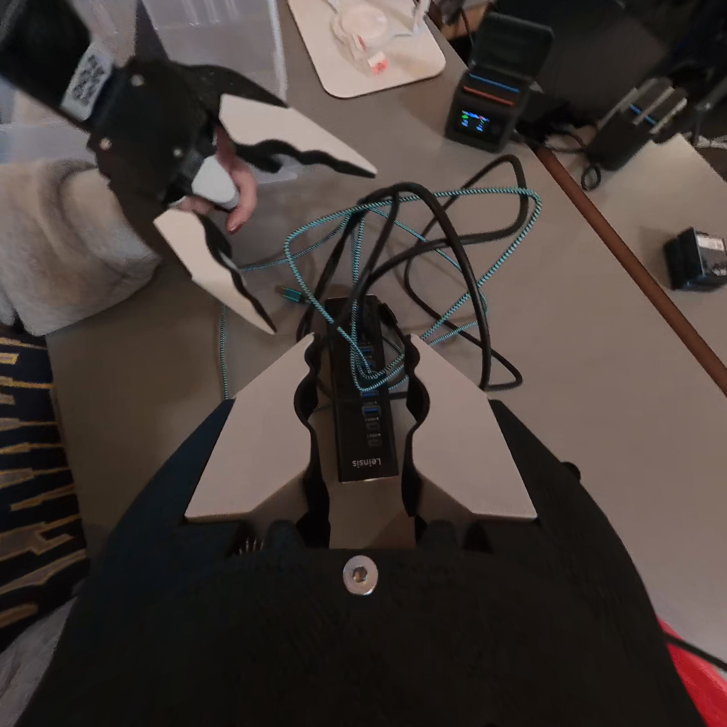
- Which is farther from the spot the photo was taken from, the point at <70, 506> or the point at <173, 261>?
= point at <70, 506>
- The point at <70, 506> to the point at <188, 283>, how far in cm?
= 23.0
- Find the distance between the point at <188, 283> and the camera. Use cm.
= 32.5
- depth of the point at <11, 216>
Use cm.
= 25.2
